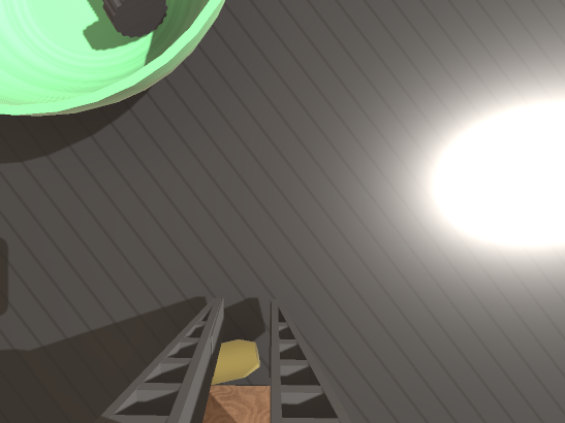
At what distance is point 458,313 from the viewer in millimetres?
158

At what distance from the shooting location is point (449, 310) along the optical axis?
0.517 feet

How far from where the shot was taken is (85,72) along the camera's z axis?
14.6 cm

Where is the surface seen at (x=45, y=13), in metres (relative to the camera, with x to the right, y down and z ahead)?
(-0.107, -0.089, 0.147)

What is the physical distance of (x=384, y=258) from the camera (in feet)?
0.51

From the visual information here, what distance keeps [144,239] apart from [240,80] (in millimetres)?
87

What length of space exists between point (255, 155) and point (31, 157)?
0.10 meters

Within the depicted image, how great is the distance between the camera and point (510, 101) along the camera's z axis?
162 millimetres

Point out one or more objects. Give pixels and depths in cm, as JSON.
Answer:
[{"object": "bolt", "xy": [132, 2], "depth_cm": 12.8}, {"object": "plug", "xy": [236, 360], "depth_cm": 13.6}]

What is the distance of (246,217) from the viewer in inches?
6.05

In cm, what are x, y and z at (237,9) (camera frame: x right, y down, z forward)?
(-2.2, -9.5, 15.6)

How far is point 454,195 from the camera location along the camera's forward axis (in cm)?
15.9

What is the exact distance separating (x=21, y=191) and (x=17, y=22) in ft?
0.25

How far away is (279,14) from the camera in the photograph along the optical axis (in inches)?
6.19

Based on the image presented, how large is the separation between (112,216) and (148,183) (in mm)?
23
